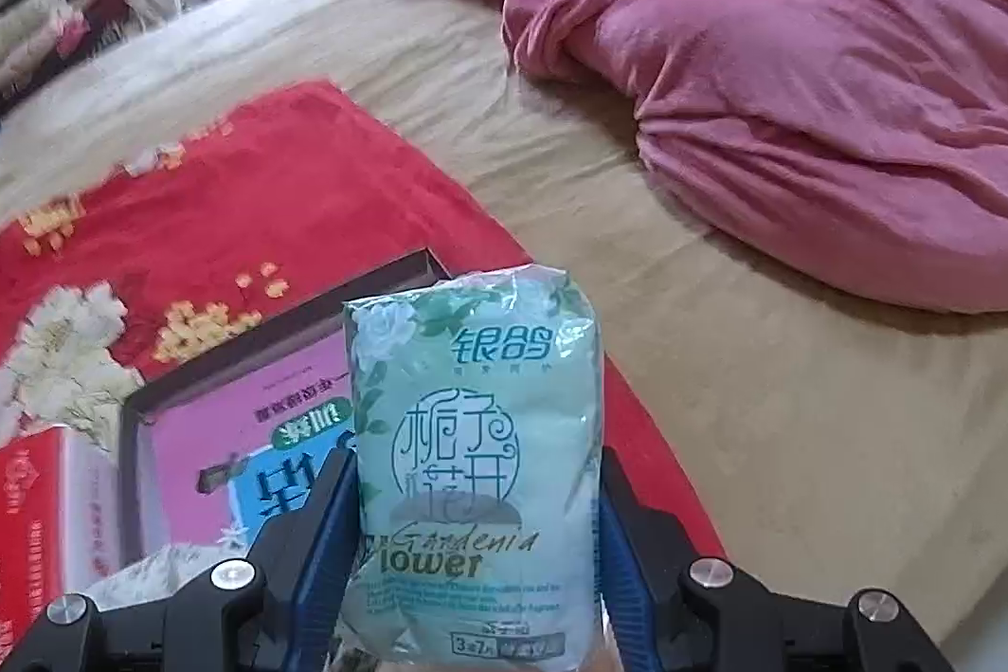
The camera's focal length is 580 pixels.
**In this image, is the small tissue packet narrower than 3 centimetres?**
no

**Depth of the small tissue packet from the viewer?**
10.5 centimetres

